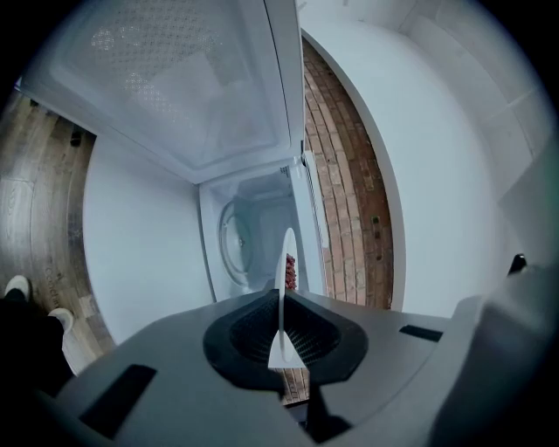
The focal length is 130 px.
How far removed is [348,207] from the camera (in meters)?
0.606

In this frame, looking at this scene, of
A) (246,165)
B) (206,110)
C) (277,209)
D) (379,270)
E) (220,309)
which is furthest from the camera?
(379,270)

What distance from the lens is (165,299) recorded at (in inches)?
5.88

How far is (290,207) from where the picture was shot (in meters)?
0.483

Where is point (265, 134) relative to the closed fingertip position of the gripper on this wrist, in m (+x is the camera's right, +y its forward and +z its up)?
(-0.028, 0.055, 0.179)

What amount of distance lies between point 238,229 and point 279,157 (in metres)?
0.240

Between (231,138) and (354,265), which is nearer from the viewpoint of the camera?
(231,138)

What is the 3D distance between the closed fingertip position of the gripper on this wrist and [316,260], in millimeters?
125

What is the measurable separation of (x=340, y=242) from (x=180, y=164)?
2.162 feet

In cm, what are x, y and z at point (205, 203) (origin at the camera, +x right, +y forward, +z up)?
(-15.9, 25.9, 4.3)

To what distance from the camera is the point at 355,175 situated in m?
0.604

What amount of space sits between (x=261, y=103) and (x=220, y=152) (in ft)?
0.333

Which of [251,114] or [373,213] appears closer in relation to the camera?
[251,114]

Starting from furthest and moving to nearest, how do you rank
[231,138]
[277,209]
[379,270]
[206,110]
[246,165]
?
[379,270] → [277,209] → [246,165] → [231,138] → [206,110]

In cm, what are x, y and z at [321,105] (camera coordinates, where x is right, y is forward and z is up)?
(26.1, 63.6, 74.1)

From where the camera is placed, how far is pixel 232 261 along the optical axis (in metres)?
0.302

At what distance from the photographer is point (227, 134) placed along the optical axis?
0.152m

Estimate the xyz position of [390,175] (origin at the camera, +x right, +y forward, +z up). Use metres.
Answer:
(0.503, 0.474, 0.221)

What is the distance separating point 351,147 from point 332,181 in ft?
0.773

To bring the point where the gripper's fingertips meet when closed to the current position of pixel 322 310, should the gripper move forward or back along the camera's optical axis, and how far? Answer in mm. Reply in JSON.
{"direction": "back", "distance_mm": 42}

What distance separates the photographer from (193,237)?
0.799 feet

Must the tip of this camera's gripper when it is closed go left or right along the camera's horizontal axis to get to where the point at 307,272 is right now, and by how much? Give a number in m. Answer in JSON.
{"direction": "right", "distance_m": 0.040}

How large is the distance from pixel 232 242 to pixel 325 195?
1.608 feet

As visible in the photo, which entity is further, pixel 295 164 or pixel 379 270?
pixel 379 270

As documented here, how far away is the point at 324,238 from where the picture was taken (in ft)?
0.762

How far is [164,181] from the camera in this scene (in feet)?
0.602

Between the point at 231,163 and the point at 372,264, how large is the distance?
0.746 metres
